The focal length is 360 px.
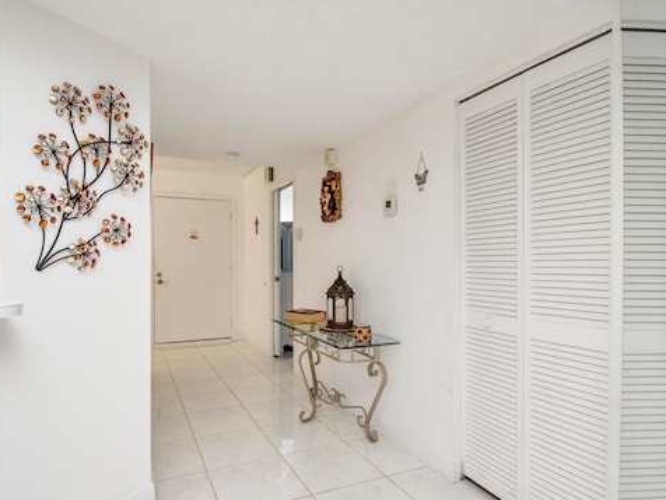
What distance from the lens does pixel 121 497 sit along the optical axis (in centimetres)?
150

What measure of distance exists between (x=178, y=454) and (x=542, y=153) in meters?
2.59

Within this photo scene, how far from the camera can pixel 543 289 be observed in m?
1.71

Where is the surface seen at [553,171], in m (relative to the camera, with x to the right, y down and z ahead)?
(0.93, -0.33, 1.68)

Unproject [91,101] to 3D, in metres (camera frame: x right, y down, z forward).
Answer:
(-1.04, -0.64, 1.47)

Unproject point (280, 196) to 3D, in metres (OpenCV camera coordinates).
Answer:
(-0.69, -0.67, 4.56)

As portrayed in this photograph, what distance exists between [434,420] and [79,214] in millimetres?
2166

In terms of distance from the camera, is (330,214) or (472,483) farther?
(330,214)

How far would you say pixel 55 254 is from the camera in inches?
51.8

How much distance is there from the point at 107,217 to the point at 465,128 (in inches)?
74.0

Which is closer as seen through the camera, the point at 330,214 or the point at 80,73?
the point at 80,73

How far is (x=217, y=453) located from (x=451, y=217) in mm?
2022

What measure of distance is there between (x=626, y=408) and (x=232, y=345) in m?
4.47

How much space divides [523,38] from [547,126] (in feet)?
1.33

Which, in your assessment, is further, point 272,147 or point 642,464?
point 272,147

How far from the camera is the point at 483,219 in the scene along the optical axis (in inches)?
77.9

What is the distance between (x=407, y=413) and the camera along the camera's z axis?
7.84 feet

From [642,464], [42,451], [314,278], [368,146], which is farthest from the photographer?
[314,278]

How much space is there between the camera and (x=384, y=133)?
2664 mm

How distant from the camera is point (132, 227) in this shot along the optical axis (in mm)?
1583

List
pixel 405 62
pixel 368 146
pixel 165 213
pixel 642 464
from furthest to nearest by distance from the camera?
pixel 165 213, pixel 368 146, pixel 405 62, pixel 642 464

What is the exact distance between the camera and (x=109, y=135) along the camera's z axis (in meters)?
1.51

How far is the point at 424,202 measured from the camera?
2293mm
